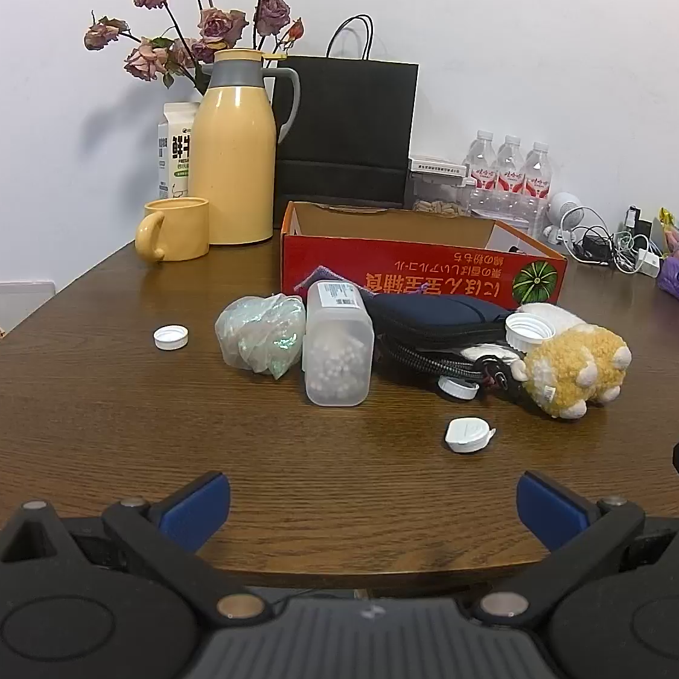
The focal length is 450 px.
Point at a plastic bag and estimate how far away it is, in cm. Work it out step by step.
Position in the image: (258, 332)
Edge pixels: (251, 369), (266, 298)
Span in pixels = √((266 − 251)² + (369 − 298)²) = 73 px
True span ≈ 5.1 cm
Distance from the camera = focal length × true span / span in pixels = 450 × 5.1 / 73 = 31.4 cm
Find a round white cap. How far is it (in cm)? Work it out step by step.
Position in the image: (466, 436)
Edge pixels: (445, 435), (492, 435)
Span in pixels = 492 − 445 = 47 px
True span ≈ 2.9 cm
Distance from the camera = focal length × true span / span in pixels = 450 × 2.9 / 47 = 27.8 cm
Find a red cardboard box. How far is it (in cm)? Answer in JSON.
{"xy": [388, 250], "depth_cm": 45.2}
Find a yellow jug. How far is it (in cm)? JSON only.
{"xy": [234, 142], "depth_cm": 57.6}
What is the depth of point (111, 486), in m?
0.213
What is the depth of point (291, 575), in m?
0.186
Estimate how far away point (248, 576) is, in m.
0.183
